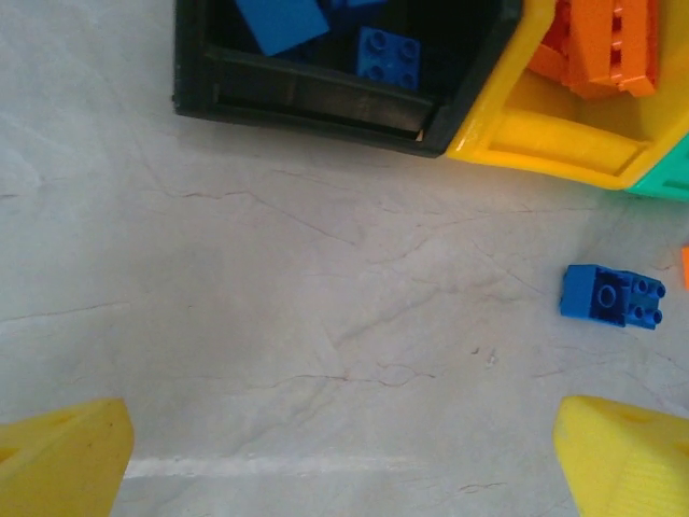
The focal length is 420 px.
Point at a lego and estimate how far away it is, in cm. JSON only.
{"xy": [620, 298], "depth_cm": 24.9}
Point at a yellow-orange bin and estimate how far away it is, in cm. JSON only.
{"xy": [528, 124], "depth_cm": 19.5}
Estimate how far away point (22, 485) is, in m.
0.06
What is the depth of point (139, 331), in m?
0.18
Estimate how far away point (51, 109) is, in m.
0.17
